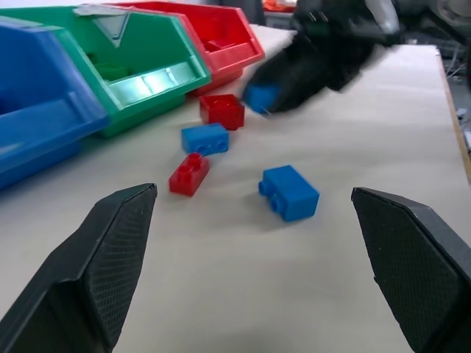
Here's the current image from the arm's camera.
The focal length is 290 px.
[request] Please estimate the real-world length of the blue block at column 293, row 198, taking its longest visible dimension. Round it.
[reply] 4cm
